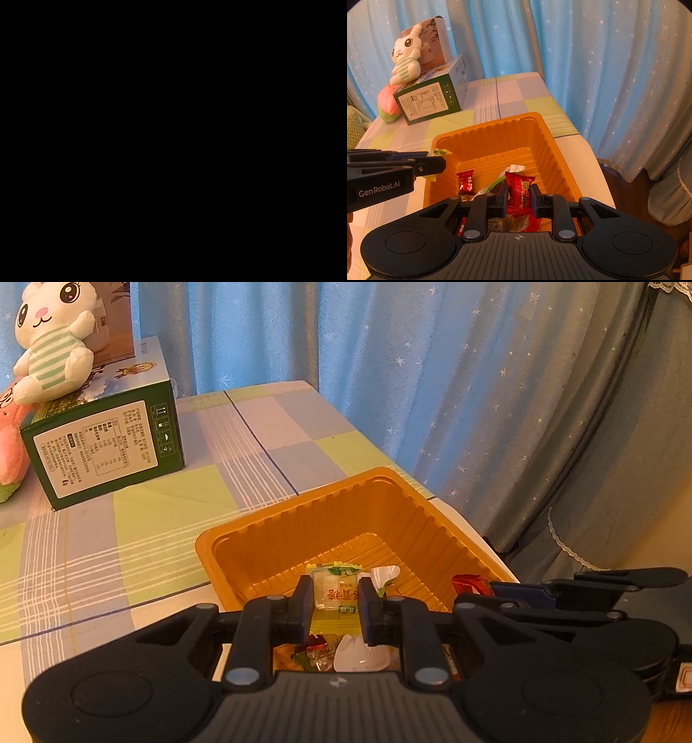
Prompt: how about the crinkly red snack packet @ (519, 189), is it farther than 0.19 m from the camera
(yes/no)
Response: no

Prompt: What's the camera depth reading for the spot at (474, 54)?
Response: 0.56 m

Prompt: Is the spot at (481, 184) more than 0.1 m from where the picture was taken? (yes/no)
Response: yes

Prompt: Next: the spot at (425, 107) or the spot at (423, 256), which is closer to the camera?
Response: the spot at (423, 256)

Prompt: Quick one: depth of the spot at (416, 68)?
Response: 0.35 m

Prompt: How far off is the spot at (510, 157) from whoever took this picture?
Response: 0.32 m

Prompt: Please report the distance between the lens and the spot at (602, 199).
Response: 0.24 m

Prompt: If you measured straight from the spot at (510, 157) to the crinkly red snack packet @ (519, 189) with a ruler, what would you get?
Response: 0.18 m

